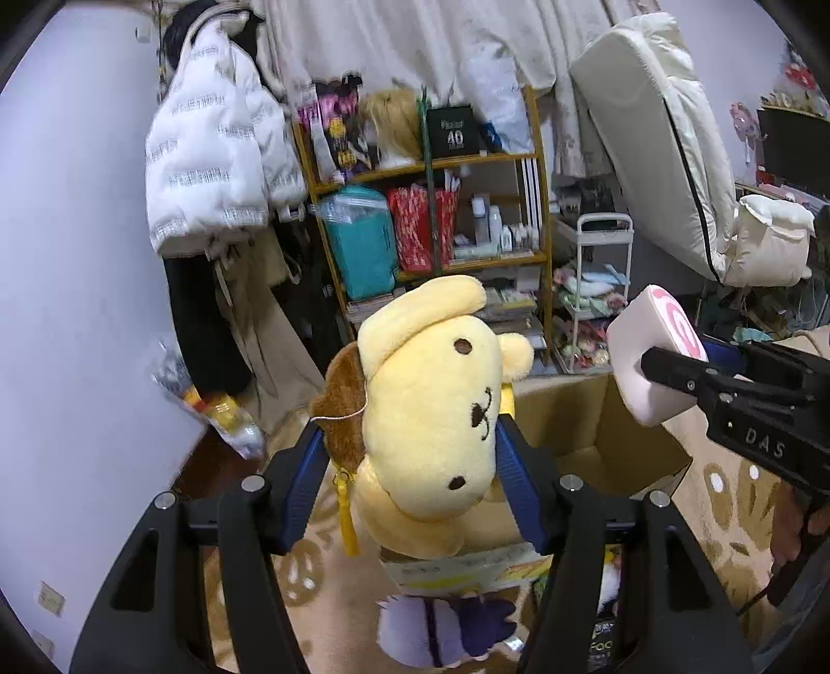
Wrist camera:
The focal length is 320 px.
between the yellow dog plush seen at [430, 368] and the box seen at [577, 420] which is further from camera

box

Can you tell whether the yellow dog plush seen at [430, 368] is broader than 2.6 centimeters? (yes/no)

yes

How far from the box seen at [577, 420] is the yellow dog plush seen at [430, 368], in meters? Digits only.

0.285

